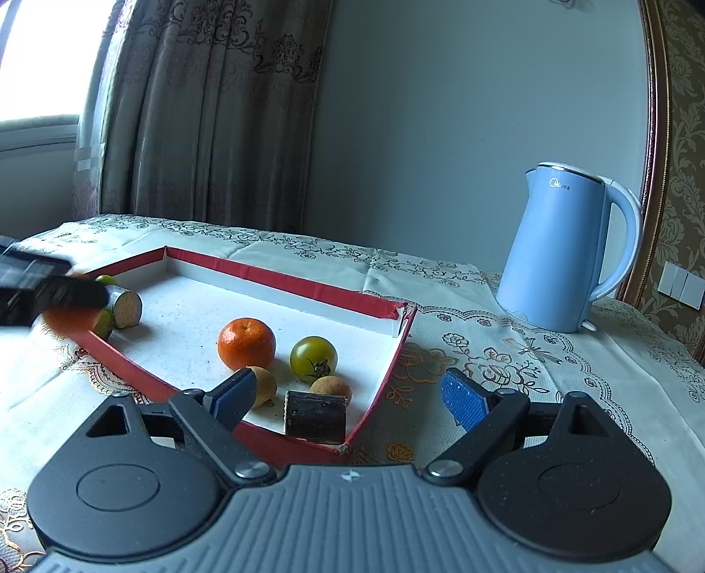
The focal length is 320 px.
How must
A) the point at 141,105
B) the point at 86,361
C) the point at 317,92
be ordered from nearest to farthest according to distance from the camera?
1. the point at 86,361
2. the point at 141,105
3. the point at 317,92

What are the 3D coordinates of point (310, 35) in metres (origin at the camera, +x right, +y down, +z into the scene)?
(-0.163, -1.091, 1.070)

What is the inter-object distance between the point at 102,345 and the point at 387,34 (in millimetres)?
1405

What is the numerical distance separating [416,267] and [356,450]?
1.435 feet

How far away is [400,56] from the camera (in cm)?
102.6

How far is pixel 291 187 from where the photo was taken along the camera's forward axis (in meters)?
1.328

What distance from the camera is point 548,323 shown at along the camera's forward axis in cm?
40.6

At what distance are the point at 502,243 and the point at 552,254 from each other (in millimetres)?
709

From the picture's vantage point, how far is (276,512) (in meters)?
0.045

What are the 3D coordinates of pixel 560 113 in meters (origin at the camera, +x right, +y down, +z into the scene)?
(0.719, -0.611, 0.827)

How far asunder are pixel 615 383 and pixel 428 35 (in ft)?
4.227

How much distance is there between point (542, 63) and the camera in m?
0.805

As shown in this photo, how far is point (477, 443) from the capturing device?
0.212ft

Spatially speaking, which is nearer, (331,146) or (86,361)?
(86,361)

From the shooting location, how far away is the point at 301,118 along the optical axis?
1.231 metres

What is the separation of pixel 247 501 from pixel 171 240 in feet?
1.838

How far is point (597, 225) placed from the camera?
0.356 m

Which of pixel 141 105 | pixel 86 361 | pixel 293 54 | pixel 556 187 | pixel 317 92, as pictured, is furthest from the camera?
pixel 317 92

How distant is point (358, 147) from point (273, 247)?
2.710ft

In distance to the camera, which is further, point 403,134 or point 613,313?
point 403,134

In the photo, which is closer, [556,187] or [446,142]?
[556,187]

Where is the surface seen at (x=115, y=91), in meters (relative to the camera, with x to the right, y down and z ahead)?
(-0.609, -0.528, 0.574)

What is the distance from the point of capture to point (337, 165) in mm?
1251
